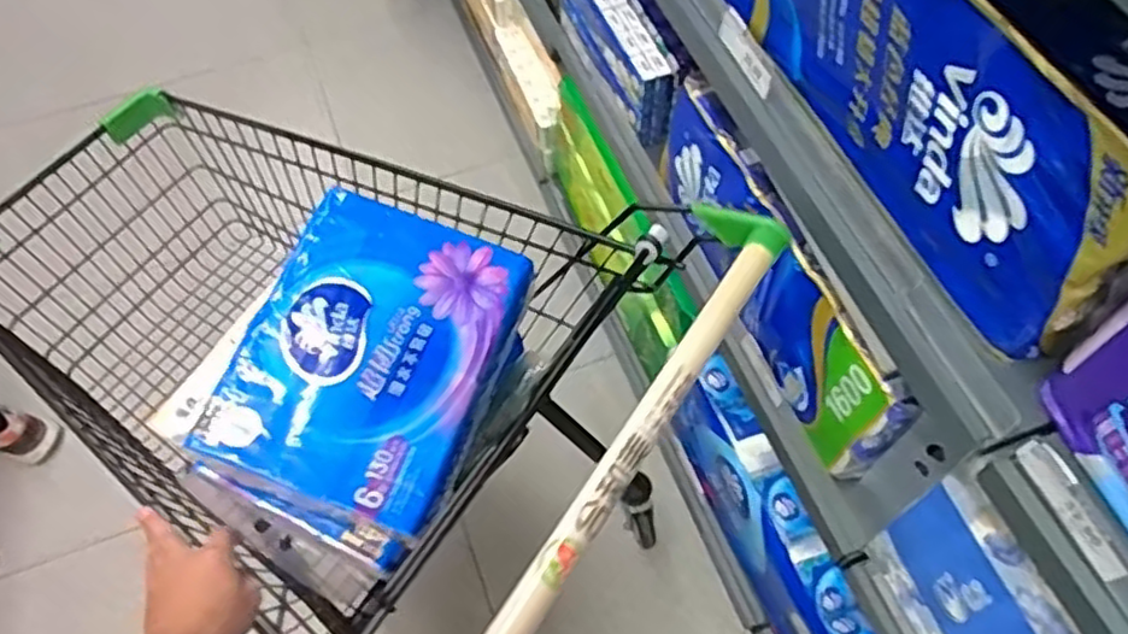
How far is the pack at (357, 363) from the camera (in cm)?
71.6
